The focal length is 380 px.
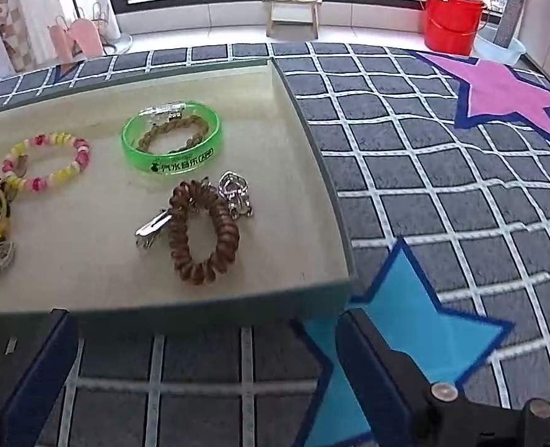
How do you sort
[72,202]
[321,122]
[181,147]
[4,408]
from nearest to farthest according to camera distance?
[4,408]
[72,202]
[181,147]
[321,122]

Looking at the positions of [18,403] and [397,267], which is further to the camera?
[397,267]

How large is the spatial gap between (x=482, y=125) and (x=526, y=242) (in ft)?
0.417

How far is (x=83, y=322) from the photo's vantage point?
15.3 centimetres

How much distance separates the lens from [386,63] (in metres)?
0.360

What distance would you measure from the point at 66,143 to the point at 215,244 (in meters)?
0.160

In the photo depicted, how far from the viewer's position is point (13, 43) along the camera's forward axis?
136.9cm

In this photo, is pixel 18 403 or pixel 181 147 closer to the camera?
pixel 18 403

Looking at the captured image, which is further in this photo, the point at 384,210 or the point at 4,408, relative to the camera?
the point at 384,210

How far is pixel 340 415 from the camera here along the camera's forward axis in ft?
0.505

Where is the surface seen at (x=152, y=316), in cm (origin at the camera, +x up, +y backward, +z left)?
(-4.0, -15.5, 5.2)

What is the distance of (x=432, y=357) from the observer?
0.562ft

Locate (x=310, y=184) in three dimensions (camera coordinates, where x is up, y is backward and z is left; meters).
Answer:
(0.024, -0.234, -0.022)

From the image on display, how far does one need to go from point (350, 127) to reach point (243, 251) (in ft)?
0.469

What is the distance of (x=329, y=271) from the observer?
0.659 ft

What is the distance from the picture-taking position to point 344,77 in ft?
1.107

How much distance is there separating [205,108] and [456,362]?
238mm

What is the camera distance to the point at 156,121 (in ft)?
0.908

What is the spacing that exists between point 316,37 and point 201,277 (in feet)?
5.719

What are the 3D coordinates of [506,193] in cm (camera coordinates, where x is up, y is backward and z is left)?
(2.0, -24.3, -17.3)

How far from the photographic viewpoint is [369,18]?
68.33 inches

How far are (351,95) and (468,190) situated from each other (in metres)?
0.133

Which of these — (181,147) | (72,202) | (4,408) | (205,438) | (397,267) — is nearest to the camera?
(4,408)
